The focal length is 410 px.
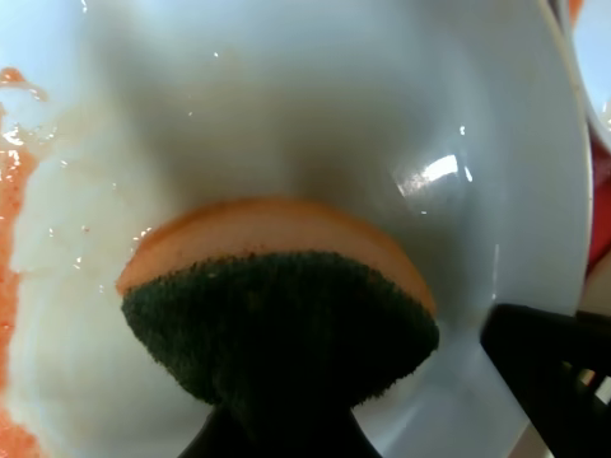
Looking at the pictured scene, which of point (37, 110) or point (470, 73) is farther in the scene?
point (470, 73)

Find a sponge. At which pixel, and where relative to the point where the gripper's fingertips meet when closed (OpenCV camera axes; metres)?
(278, 299), offset (0.002, -0.023, -0.029)

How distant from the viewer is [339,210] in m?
0.093

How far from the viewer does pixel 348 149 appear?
0.090 meters

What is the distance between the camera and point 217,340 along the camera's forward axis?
0.067m

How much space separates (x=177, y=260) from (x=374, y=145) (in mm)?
49

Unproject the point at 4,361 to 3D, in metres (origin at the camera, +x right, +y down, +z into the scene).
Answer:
(-0.058, 0.026, 0.076)

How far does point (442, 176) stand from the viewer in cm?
10.3

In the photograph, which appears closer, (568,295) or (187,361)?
(187,361)

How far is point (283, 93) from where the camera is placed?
0.081m

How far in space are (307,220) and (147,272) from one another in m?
0.031

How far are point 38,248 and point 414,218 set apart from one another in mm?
82

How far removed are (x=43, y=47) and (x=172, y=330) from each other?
5.0 centimetres

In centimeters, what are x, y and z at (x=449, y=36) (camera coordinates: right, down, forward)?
(3.0, -4.1, 8.9)

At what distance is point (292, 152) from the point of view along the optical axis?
0.281ft

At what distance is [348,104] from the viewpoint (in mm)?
86

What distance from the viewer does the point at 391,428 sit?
132mm
